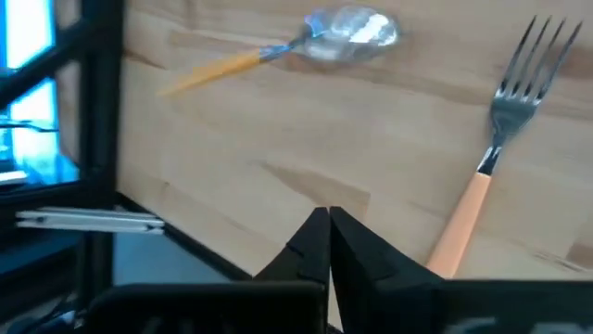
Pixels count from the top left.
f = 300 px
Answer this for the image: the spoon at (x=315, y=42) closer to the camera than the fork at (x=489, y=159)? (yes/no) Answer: No.
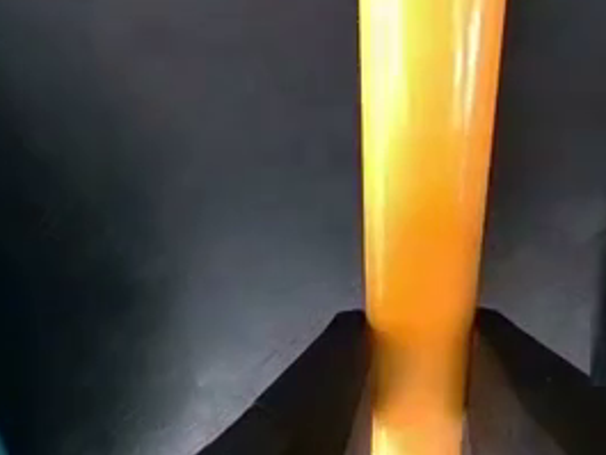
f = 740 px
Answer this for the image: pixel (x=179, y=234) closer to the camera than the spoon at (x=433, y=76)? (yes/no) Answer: No.
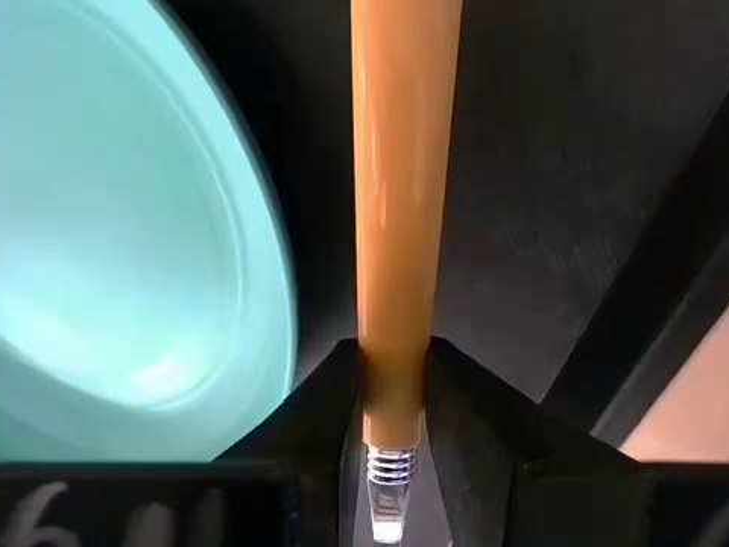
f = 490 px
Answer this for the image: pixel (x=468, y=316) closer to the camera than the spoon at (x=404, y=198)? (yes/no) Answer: No.
